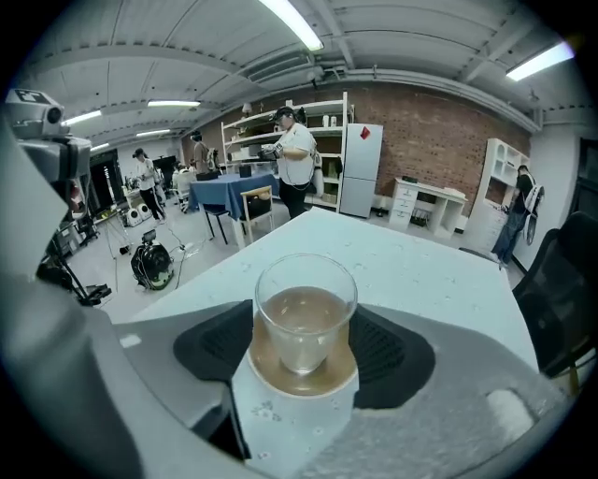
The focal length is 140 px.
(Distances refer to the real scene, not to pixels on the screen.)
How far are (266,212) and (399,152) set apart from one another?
249.6 cm

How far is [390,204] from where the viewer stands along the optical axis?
2307mm

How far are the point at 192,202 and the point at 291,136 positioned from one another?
4.456 ft

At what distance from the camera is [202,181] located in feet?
4.408

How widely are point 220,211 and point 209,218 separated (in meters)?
1.134

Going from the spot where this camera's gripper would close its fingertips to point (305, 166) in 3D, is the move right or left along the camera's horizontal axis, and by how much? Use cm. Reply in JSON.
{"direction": "right", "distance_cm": 7.3}

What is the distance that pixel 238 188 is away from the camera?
114.7cm

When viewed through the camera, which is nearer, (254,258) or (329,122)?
(254,258)

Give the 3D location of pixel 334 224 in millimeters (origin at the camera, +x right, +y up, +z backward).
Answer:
(115, 28, -439)

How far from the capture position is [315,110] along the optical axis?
2.008 m

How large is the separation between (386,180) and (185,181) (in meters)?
4.054

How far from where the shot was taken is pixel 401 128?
5.828 feet

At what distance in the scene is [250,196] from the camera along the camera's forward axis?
4.194ft

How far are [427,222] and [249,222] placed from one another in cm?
296.1

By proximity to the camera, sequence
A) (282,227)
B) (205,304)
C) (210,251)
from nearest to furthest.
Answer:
(205,304), (282,227), (210,251)

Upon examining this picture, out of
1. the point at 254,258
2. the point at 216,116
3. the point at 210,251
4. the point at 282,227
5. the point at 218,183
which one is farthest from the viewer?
the point at 216,116

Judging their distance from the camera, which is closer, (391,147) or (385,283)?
(385,283)

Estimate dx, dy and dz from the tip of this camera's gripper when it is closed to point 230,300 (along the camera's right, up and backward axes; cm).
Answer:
(-10.7, -5.9, -10.2)

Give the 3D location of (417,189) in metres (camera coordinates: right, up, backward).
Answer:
(1.771, 0.663, -1.695)

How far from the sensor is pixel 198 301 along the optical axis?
0.650 feet

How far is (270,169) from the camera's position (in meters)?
2.723

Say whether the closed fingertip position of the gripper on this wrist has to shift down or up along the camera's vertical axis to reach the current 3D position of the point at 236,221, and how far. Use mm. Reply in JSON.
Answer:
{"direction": "up", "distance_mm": 173}

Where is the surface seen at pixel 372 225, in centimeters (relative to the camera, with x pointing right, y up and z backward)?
(24.2, 2.6, -43.4)

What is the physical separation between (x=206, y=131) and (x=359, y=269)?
6.153 metres

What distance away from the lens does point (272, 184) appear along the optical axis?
150.0 cm

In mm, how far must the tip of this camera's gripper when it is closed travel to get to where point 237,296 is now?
156

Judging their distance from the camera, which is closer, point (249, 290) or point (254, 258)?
point (249, 290)
